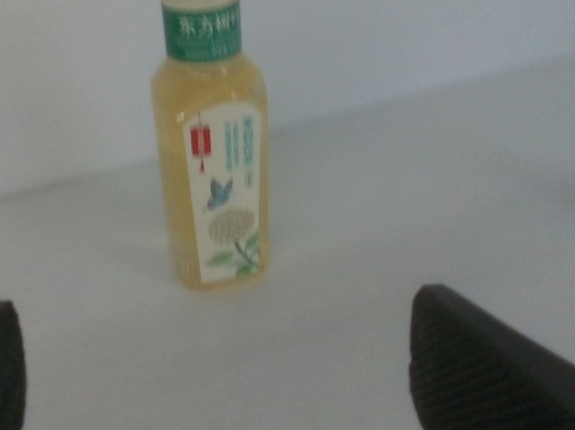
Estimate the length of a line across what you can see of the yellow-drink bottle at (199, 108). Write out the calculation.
Real span ≈ 6.1 cm
Edges: (153, 114), (266, 101)
Span in pixels = √((266 − 153)² + (114 − 101)²) = 114 px
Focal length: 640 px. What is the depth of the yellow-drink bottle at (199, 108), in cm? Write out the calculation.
Depth = focal length × real span ÷ span in pixels = 640 × 6.1 ÷ 114 = 34.2 cm
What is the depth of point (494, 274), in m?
0.400
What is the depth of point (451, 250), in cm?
42.3
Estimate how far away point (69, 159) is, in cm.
50.3
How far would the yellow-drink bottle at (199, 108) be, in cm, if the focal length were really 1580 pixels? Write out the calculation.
Depth = focal length × real span ÷ span in pixels = 1580 × 6.1 ÷ 114 = 84.5 cm
